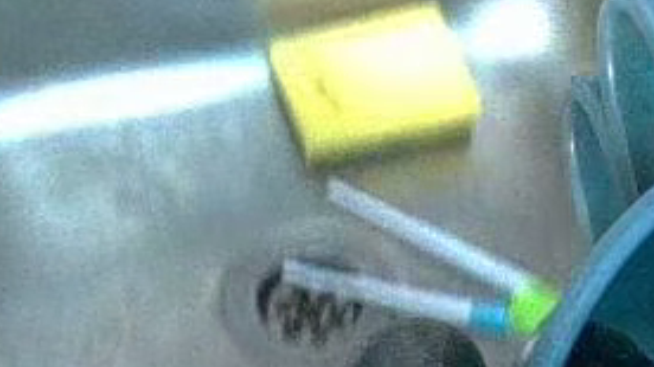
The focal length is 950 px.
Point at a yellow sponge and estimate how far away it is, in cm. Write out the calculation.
Pixel: (375, 84)
Opposite edges: (287, 107), (466, 62)
Apparent span = √((466 - 287)² + (107 - 62)²) = 185 px
Real span ≈ 9.7 cm
Distance = focal length × real span / apparent span = 950 × 9.7 / 185 = 49.8 cm
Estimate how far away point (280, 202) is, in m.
0.476
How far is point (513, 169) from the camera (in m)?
0.500
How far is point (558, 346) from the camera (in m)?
0.072
